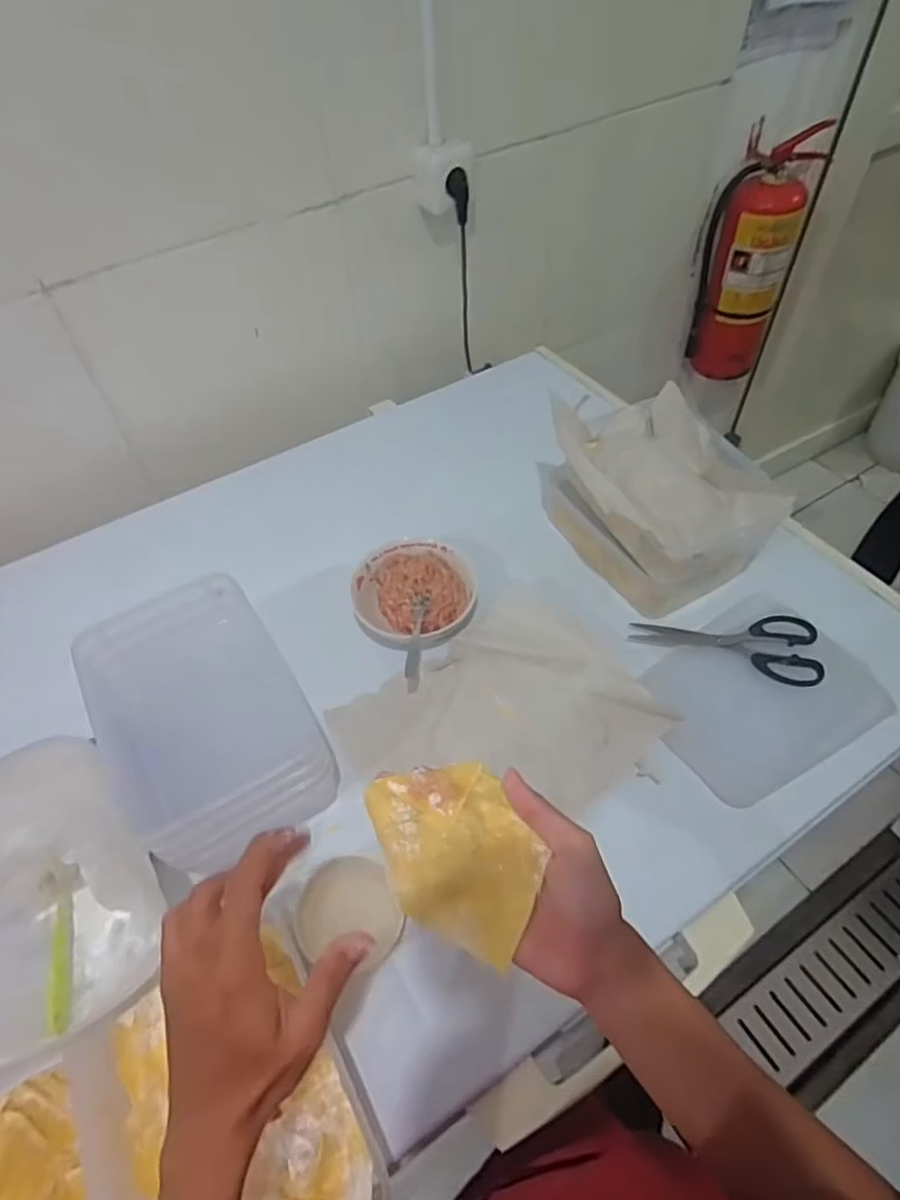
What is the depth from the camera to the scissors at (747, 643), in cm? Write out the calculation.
Edges: (631, 623), (823, 677)
Physical size across the line of sight ≈ 22.3 cm
Size in pixels = √((823 − 631)² + (677 − 623)²) = 199 px
Focal length ≈ 630 px
Distance from the camera = focal length × physical size / size in pixels = 630 × 22.3 / 199 = 70.6 cm
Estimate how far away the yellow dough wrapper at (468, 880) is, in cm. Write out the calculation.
Edges: (477, 764), (478, 960)
Physical size across the line of sight ≈ 11.9 cm
Size in pixels = √((478 − 477)² + (960 − 764)²) = 196 px
Distance from the camera = focal length × physical size / size in pixels = 630 × 11.9 / 196 = 38.2 cm
